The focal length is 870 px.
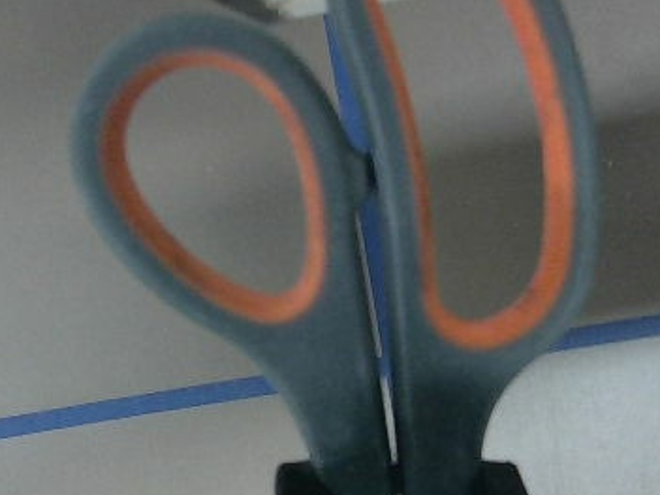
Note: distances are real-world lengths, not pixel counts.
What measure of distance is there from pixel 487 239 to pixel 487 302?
28 millimetres

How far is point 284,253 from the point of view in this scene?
391 millimetres

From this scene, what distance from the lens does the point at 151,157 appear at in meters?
0.390

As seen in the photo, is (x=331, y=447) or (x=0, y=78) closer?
(x=331, y=447)

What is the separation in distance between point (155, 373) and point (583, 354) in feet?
0.633

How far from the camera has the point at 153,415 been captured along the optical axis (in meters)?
0.391

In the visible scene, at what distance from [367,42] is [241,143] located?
0.840ft

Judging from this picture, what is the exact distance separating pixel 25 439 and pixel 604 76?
1.001ft

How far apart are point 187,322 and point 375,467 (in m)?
0.255

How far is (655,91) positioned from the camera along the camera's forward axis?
38.3cm

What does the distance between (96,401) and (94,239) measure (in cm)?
7.3

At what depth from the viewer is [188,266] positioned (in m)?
0.142

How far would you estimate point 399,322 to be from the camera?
0.140m

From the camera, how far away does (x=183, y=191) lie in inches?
15.33

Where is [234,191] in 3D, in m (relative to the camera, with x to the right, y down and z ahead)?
(-0.043, -0.025, 0.389)

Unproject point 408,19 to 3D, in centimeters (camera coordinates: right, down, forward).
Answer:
(3.4, -9.9, 38.6)

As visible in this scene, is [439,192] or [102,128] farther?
[439,192]

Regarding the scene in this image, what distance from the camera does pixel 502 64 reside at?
1.262 ft

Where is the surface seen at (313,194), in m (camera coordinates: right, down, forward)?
(-0.003, -0.008, 0.140)

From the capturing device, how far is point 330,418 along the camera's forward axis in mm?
141

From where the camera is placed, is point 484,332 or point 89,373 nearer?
point 484,332
